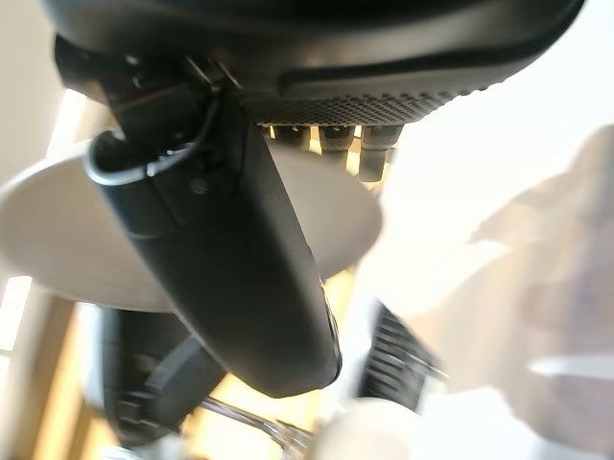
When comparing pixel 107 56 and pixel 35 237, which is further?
pixel 35 237

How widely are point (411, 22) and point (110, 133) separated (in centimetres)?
5.5

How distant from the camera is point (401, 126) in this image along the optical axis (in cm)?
10.7

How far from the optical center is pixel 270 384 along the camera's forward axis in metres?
0.10

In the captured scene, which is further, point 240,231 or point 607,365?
point 607,365

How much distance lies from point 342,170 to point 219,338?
0.09m

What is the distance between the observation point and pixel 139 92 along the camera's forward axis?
0.05 m

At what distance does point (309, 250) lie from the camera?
0.284ft

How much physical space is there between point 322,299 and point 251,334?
0.082 feet

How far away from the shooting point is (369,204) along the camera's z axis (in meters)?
0.16

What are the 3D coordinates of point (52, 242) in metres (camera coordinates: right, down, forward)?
(-0.129, 0.002, 0.147)

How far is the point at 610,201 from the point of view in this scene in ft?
0.52

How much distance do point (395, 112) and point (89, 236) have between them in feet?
0.51

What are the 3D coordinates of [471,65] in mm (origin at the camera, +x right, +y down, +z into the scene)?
(27, -28, 47)

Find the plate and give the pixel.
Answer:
[59, 231]

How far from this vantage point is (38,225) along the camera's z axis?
0.14 metres

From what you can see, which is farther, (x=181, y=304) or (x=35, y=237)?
(x=35, y=237)

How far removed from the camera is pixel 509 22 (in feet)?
0.14
